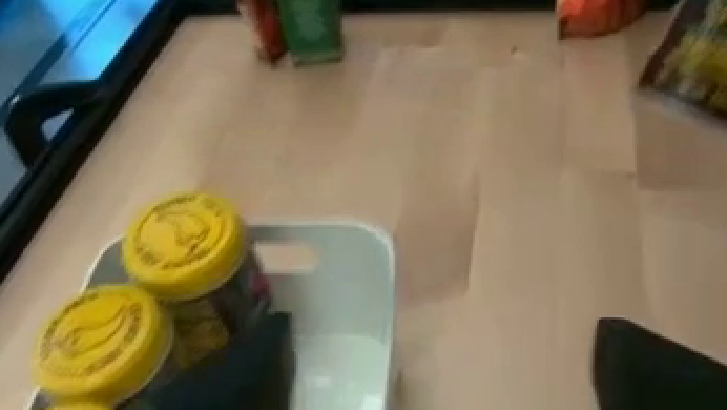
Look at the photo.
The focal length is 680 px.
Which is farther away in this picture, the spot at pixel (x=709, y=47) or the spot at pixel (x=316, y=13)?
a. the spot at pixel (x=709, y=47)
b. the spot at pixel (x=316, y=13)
b
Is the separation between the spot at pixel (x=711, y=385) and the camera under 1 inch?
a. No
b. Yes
a
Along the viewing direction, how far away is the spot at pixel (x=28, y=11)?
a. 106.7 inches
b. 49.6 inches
a
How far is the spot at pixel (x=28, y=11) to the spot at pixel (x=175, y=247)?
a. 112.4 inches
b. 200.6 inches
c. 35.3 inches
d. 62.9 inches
a
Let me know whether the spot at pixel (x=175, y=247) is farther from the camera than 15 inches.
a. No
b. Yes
a
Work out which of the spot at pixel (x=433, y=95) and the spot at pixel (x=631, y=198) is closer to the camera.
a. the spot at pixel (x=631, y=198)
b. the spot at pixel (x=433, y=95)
a
